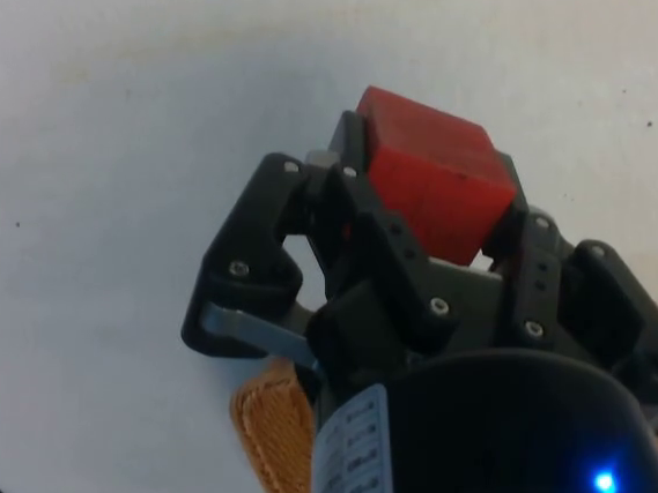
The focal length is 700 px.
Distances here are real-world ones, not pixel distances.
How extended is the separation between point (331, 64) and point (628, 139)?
0.596ft

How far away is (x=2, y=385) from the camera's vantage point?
0.54m

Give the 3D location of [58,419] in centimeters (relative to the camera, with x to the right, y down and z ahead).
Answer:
(-21.5, 13.8, 56.4)

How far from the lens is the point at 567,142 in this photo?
41.8cm

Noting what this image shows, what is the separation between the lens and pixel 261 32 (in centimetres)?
37.2

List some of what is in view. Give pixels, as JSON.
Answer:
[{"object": "cube", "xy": [433, 181]}]

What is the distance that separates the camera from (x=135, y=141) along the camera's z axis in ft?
1.34

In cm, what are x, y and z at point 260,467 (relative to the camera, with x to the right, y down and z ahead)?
(-4.9, 15.9, 50.5)

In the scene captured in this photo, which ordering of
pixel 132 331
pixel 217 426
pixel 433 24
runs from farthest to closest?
pixel 217 426 → pixel 132 331 → pixel 433 24

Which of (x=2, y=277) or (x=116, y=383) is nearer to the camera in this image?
(x=2, y=277)

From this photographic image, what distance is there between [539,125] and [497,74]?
0.04 metres

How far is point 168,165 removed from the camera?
1.380ft

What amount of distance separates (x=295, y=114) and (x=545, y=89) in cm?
14.1

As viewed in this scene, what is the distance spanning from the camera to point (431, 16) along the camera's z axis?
369 millimetres

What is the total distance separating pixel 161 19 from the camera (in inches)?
14.42

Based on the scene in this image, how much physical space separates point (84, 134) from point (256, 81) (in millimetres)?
104

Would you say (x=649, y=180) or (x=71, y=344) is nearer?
(x=649, y=180)

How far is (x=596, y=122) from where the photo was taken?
0.41 metres
